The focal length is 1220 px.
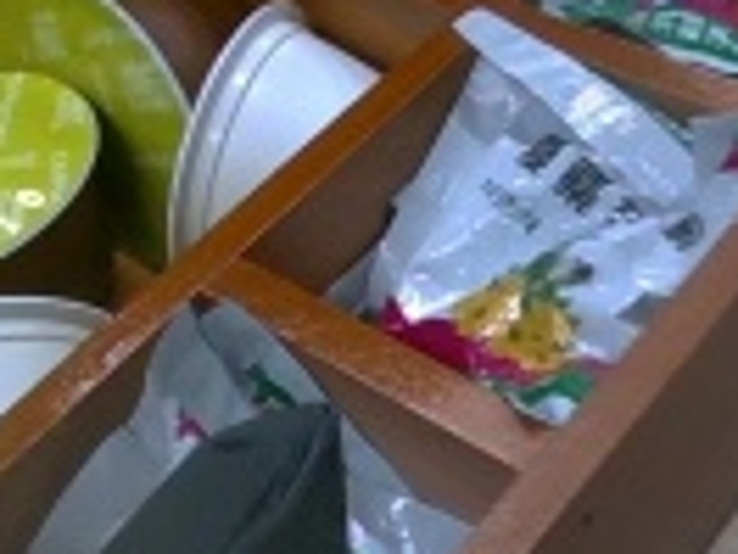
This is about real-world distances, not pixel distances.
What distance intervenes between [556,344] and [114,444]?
0.059 metres

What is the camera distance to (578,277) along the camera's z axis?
6.59 inches

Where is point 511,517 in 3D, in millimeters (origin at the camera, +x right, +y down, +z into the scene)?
(16, 27, 135)

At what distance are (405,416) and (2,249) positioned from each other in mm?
85

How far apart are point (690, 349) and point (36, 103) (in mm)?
135

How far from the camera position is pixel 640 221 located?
0.175 meters

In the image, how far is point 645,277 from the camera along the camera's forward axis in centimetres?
16.5

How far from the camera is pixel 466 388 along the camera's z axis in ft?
0.491

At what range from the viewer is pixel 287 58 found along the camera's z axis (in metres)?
0.209

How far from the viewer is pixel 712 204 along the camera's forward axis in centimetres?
16.7

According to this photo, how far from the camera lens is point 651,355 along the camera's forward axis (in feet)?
0.477

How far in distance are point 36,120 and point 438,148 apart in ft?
0.245

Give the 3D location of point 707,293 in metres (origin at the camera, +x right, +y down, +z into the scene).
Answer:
(0.043, 0.002, 0.150)

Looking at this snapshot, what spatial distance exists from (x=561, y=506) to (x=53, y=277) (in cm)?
11.1

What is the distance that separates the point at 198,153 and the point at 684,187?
0.253 ft

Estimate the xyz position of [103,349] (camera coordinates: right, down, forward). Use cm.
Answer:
(-3.3, 1.0, 16.8)

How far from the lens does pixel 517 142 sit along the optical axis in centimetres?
18.8

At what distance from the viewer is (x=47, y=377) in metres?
0.167
